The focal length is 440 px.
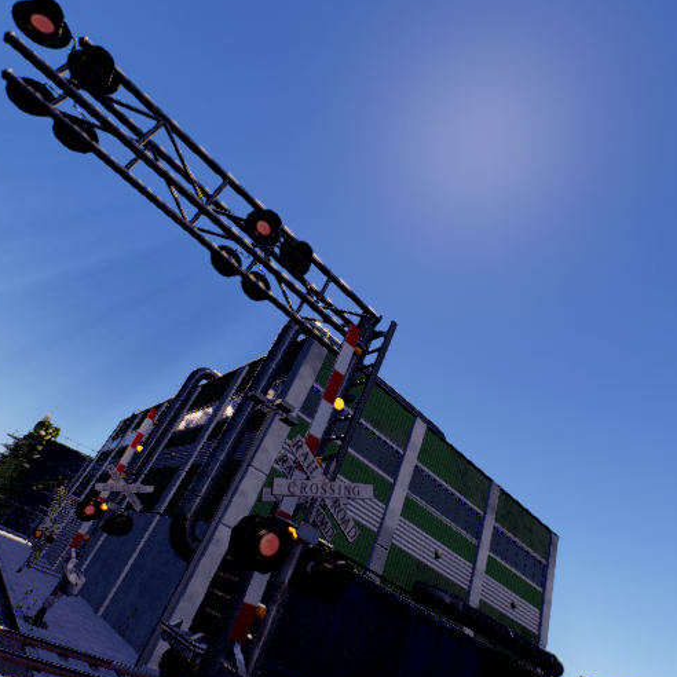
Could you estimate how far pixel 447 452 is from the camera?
26.7m

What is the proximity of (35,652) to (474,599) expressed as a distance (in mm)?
22072

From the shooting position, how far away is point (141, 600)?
18.3 metres

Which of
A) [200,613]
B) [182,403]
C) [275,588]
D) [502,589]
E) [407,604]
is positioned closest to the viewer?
[275,588]

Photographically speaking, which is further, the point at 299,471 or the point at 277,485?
the point at 299,471

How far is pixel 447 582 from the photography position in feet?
78.5

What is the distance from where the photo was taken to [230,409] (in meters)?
26.4

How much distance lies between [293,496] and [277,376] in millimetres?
17282

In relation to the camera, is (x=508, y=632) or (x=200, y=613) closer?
(x=200, y=613)

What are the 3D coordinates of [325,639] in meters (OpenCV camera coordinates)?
(-0.39, 9.48, 13.26)

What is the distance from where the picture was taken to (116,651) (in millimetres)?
14612

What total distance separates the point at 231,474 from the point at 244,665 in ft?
48.6

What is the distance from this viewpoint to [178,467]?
2624 centimetres

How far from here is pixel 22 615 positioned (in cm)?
1392

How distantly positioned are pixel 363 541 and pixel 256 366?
12.1 meters

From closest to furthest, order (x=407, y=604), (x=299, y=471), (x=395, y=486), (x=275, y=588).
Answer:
(x=275, y=588) → (x=299, y=471) → (x=407, y=604) → (x=395, y=486)

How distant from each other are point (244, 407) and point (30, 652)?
36.0 ft

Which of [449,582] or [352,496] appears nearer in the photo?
[352,496]

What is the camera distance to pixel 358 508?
21.5 meters

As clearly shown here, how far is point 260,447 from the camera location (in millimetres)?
18969

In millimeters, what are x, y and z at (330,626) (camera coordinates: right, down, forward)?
(-218, 9232, 13477)

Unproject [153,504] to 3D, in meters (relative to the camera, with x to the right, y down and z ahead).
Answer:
(-10.58, 9.69, 25.22)

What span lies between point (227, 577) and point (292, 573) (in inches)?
363
